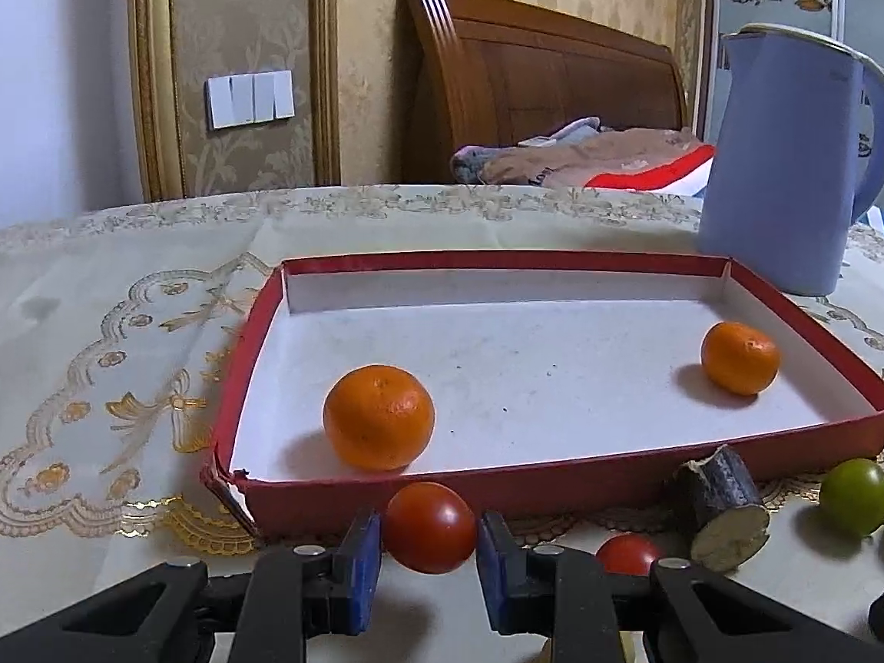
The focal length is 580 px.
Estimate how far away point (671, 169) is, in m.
1.383
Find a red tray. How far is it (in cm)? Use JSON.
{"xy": [510, 488], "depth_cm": 19.3}
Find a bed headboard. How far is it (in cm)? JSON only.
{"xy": [532, 81], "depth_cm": 138.7}
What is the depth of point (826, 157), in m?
0.373
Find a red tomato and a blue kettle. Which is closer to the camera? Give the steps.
Red tomato: pixel (431, 528), depth ~ 14.1 cm
Blue kettle: pixel (790, 157), depth ~ 38.4 cm
Compare the depths: 14.1 < 38.4
Answer: red tomato
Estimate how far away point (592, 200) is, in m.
0.625
